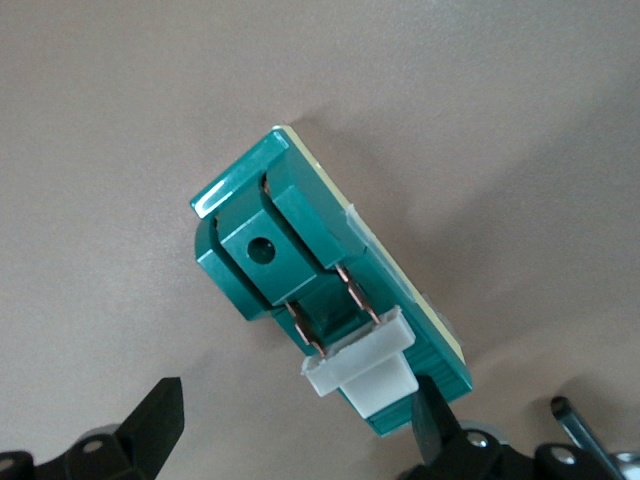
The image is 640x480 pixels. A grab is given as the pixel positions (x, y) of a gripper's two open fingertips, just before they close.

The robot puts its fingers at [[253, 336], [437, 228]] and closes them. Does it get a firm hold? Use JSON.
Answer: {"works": true}

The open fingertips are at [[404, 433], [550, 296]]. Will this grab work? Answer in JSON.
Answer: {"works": false, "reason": "off_balance"}

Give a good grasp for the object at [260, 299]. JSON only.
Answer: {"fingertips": [[274, 328], [406, 234]]}

